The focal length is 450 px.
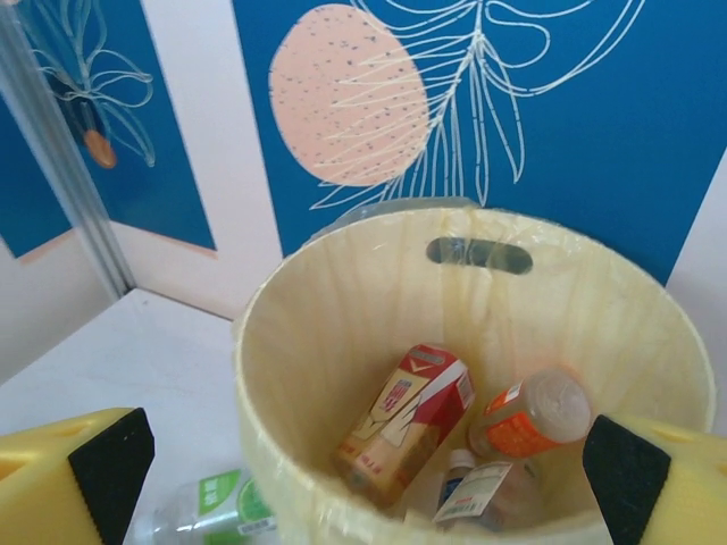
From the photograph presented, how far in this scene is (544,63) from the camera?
325 millimetres

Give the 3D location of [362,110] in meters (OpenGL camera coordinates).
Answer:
(0.002, 0.151, -0.417)

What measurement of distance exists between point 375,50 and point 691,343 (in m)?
0.316

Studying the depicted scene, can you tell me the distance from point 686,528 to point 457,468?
411 millimetres

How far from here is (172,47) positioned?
0.481m

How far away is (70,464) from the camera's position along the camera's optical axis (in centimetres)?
7.1

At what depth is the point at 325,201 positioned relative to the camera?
50.3 cm

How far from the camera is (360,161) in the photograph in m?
0.451

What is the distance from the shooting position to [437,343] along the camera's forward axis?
43.6cm

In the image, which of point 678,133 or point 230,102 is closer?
point 678,133

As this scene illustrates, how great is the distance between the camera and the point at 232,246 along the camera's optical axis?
0.631 m

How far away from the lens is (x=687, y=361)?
0.237 m

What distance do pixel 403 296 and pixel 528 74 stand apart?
20.7 cm

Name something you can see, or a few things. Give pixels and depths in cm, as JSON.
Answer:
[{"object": "bin", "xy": [477, 307], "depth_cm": 40.7}]

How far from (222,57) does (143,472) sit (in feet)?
1.511

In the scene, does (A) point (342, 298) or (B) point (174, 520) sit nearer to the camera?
(A) point (342, 298)

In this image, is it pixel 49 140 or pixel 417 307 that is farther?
pixel 49 140

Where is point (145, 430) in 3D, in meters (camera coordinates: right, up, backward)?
(-0.046, -0.034, -0.094)
